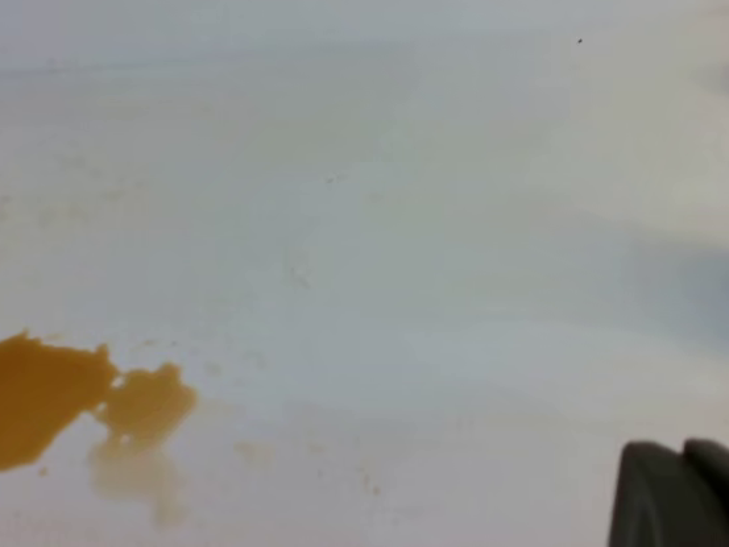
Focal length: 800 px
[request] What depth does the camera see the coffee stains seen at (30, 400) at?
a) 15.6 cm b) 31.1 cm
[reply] b) 31.1 cm
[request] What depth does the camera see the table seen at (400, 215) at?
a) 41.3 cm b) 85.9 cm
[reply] a) 41.3 cm
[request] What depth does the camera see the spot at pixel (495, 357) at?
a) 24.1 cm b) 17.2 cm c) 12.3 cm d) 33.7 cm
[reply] d) 33.7 cm
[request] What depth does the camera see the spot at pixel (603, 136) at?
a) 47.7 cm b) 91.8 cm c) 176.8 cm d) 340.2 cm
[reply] a) 47.7 cm
